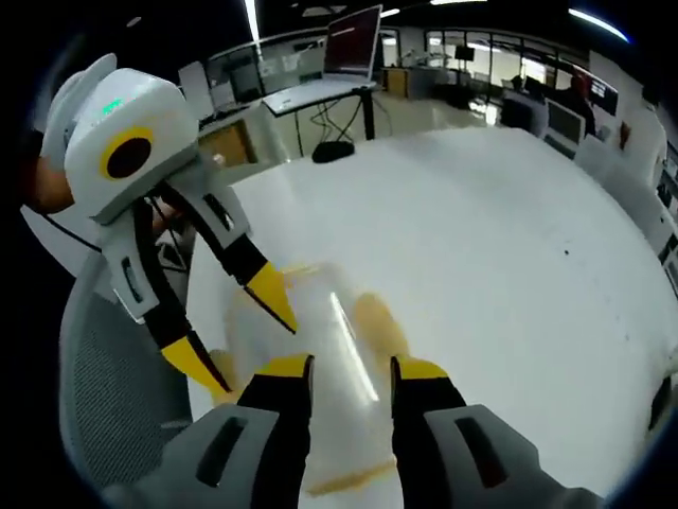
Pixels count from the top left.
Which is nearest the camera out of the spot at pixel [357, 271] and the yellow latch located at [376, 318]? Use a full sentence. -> In the comparison between the spot at pixel [357, 271] and the yellow latch located at [376, 318], the closer to the camera is the yellow latch located at [376, 318].
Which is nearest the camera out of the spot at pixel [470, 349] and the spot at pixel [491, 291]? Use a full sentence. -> In the comparison between the spot at pixel [470, 349] and the spot at pixel [491, 291], the closer to the camera is the spot at pixel [470, 349].
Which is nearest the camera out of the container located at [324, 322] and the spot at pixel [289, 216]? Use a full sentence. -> In the comparison between the container located at [324, 322] and the spot at pixel [289, 216], the closer to the camera is the container located at [324, 322].
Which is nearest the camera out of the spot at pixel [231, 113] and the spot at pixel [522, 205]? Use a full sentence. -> In the comparison between the spot at pixel [231, 113] and the spot at pixel [522, 205], the closer to the camera is the spot at pixel [522, 205].
